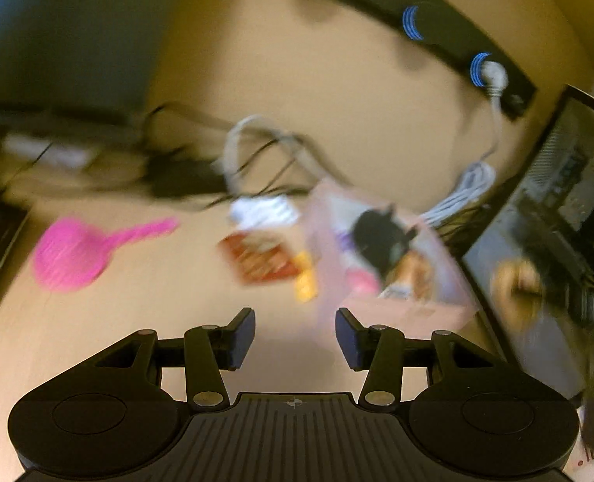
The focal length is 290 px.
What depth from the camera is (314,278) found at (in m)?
0.32

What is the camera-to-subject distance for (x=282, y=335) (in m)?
0.27

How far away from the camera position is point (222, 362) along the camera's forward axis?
0.09 m

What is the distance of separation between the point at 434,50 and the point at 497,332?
1.404 ft

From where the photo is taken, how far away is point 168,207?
0.33 m

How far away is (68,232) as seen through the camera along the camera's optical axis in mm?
205

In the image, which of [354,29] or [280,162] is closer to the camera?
[354,29]

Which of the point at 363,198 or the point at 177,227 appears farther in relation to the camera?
the point at 363,198

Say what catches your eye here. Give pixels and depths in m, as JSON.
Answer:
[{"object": "pink box", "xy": [402, 310], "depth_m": 0.273}, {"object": "white label", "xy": [265, 210], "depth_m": 0.386}, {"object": "red snack packet", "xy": [261, 259], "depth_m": 0.304}, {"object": "wrapped bread", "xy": [412, 276], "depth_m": 0.331}, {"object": "black toy", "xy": [378, 244], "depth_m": 0.356}, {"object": "pink scoop", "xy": [74, 251], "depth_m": 0.201}]

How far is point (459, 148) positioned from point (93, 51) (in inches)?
20.68

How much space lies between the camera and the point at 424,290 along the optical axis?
1.078 feet

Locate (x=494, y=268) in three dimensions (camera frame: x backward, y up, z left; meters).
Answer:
(-0.400, -0.044, -0.324)

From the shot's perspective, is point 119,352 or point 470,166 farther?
point 470,166

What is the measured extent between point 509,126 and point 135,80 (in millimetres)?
563

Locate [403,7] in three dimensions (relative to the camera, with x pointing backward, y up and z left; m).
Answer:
(-0.259, 0.293, -0.134)

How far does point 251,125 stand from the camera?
381 millimetres

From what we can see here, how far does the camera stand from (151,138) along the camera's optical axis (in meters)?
0.37

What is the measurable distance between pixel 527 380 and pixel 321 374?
220 mm
